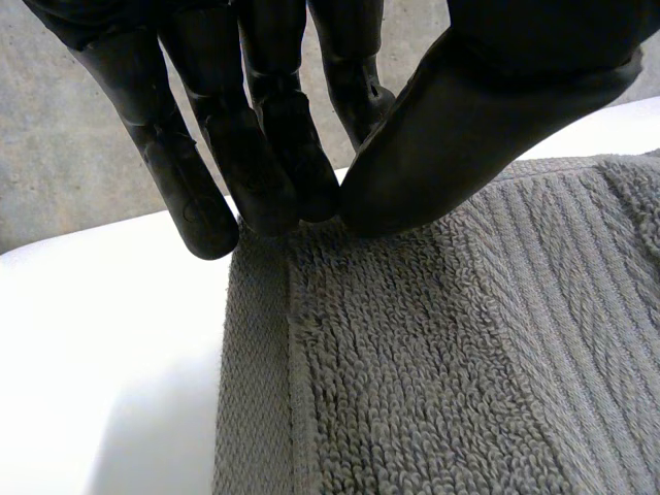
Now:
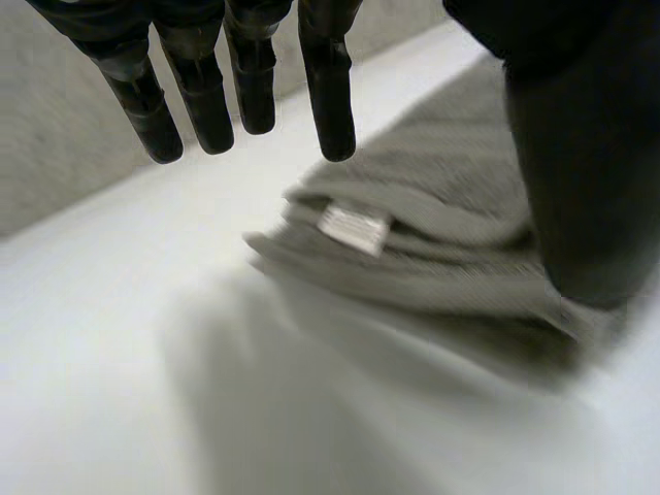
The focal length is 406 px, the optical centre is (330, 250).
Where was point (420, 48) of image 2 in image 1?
[631, 118]
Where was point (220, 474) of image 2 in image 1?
out of view
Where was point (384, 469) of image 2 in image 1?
out of view
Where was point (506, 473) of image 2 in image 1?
out of view
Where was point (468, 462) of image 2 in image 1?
out of view
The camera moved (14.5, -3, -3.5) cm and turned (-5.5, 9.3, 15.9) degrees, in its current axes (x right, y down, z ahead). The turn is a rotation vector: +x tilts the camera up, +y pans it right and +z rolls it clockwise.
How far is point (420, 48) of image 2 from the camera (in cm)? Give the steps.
Match in image 1: (631, 118)
Lens distortion: small
Corrected for the turn = (631, 118) rotated by (5.5, -9.3, -15.9) degrees = (502, 22)
Disparity in x = 502 − 420 = 82 px
Pixels from centre = 502 − 330 = 172 px
Depth = (focal length × move right − pixels from centre × move ahead) / disparity = (406 × 14.5 − 172 × (-3.5)) / 82 = (5887 − (-602)) / 82 = 6489 / 82 = 79.1 cm
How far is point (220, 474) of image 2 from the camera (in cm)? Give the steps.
Match in image 1: out of view, so can't triangulate
Depth ≈ 23.6 cm
